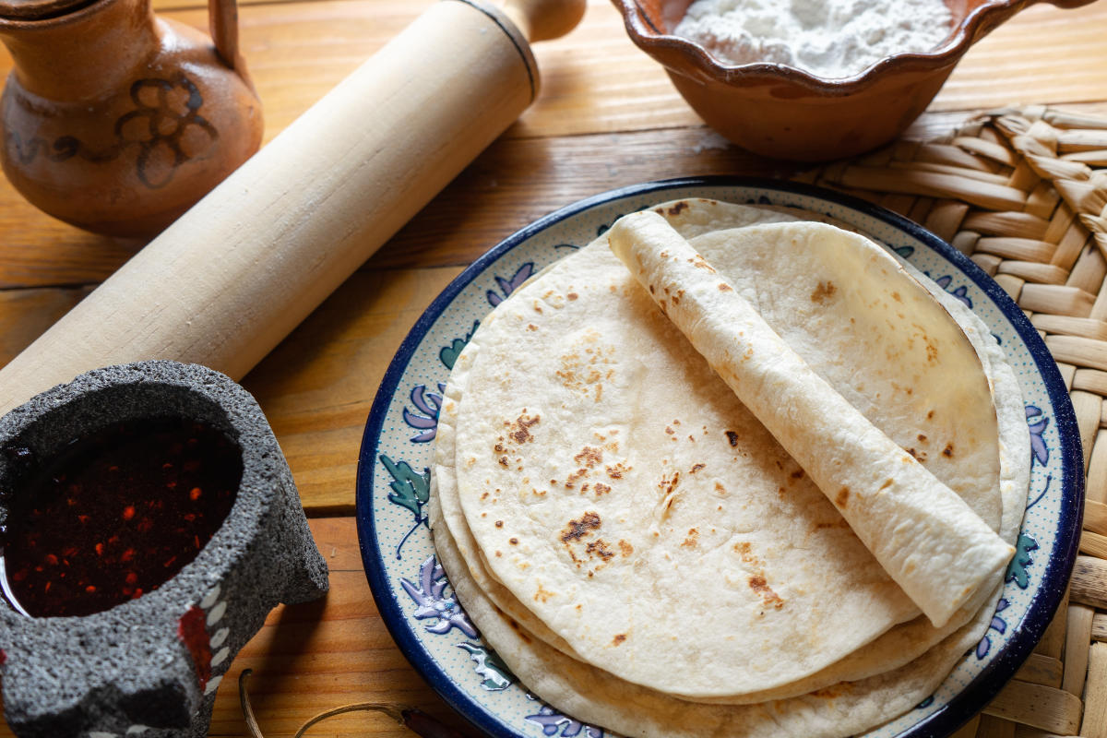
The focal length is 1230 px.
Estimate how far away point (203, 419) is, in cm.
41.4
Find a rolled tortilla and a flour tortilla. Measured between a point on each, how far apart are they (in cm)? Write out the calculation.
Rolled tortilla: pixel (820, 427), depth ~ 41.8 cm
Flour tortilla: pixel (766, 489), depth ~ 43.6 cm
Offset across the image ~ 2.7 cm
Depth offset = 43.6 - 41.8 = 1.8 cm
Distance = sqrt(offset across the image**2 + depth offset**2) = sqrt(2.7**2 + 1.8**2) = 3.2 cm
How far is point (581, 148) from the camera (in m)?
0.60
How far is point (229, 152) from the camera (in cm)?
54.5
